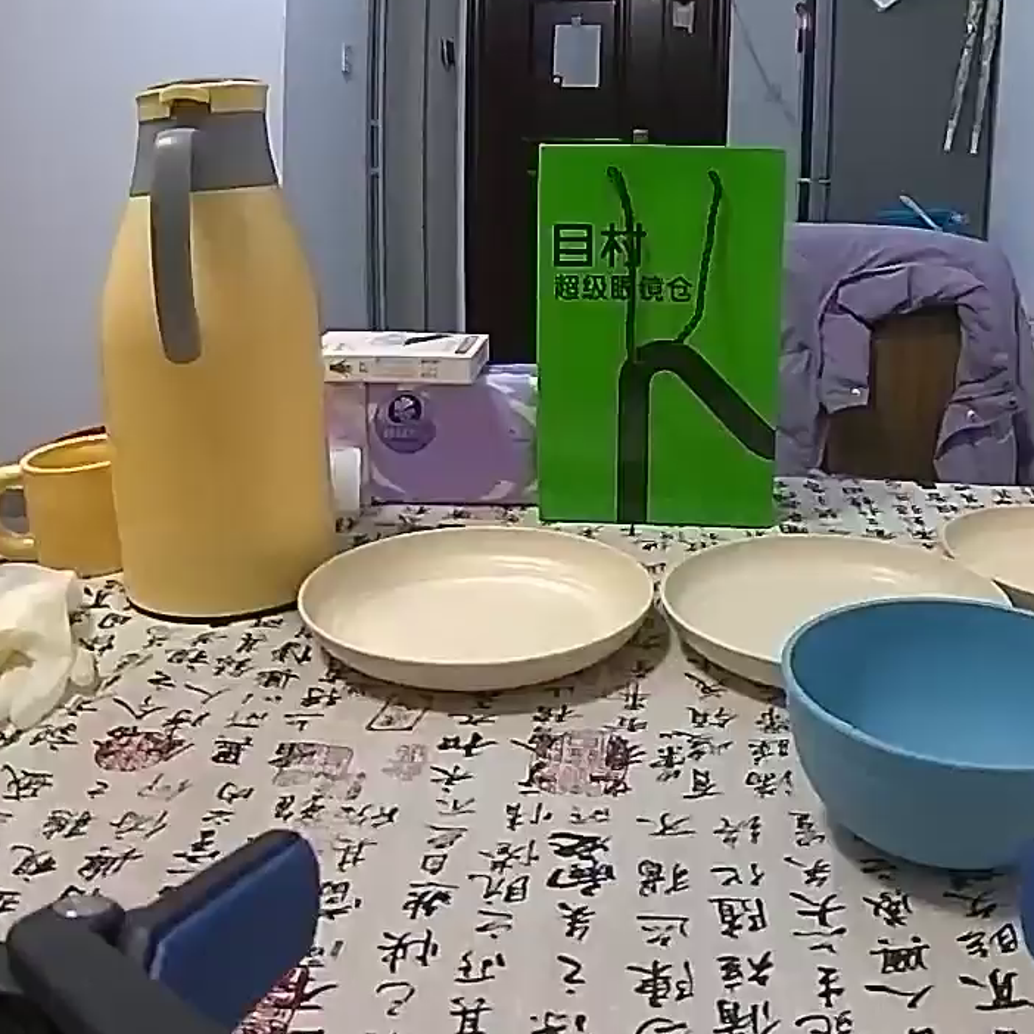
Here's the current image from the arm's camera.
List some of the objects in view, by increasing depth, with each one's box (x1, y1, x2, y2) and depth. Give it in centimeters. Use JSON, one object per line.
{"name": "yellow thermos jug", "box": [102, 81, 334, 622], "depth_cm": 58.4}
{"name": "beige plate", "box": [299, 526, 654, 692], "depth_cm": 65.9}
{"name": "beige plate", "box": [661, 535, 1007, 686], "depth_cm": 67.4}
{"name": "green paper bag", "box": [538, 143, 787, 527], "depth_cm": 76.1}
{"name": "purple tissue pack", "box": [359, 365, 538, 505], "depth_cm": 83.0}

